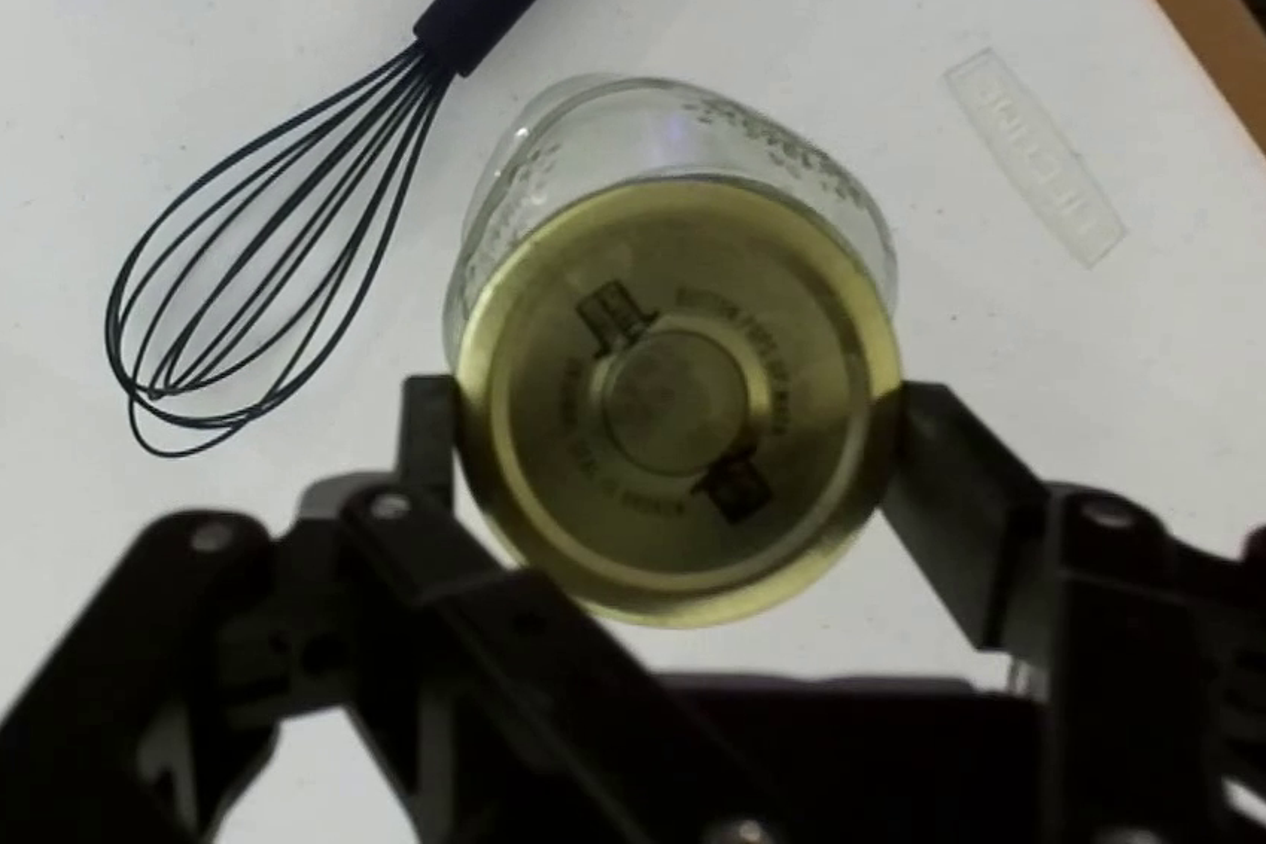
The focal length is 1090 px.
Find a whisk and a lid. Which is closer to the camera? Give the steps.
Whisk: pixel (240, 295), depth ≈ 35.4 cm
Lid: pixel (678, 362), depth ≈ 15.5 cm
Compare the depths: 15.5 < 35.4
Answer: lid
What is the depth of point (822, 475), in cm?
15.5
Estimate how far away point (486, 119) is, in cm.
34.0
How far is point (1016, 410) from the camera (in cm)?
35.4
